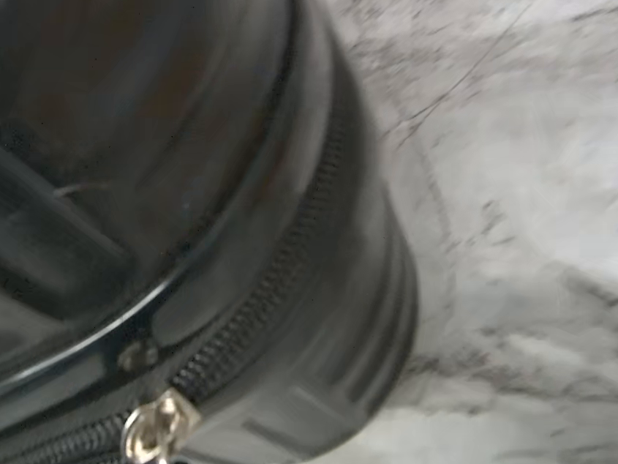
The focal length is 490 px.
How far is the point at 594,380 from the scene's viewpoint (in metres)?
0.18

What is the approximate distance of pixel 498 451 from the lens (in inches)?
7.15

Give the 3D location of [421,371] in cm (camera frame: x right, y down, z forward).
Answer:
(3.7, 4.7, 19.9)

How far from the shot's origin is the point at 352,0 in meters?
0.30

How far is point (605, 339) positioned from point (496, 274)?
0.04m

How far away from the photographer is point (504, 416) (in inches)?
7.31

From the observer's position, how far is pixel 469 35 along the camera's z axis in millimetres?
262

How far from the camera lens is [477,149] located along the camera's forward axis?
23.3 cm

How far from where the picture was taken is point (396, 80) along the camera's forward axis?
26.5 centimetres

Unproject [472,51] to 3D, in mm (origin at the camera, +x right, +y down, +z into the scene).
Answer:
(70, -79, 257)

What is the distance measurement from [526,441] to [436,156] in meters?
0.11

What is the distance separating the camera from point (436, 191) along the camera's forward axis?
230mm

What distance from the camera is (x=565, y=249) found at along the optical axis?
20.5 cm

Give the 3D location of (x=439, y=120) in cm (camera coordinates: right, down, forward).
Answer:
(5.4, -4.7, 24.6)
